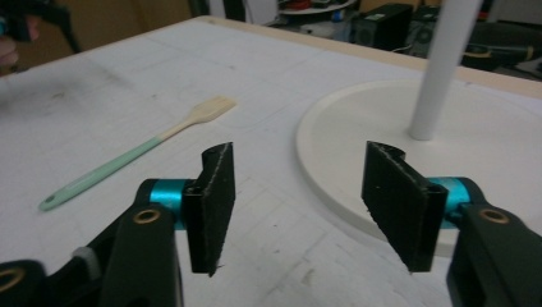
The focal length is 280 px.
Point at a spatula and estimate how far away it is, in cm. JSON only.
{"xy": [137, 152], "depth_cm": 26.4}
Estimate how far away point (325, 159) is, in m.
0.21
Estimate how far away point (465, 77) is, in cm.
31.5
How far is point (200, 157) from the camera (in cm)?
25.3
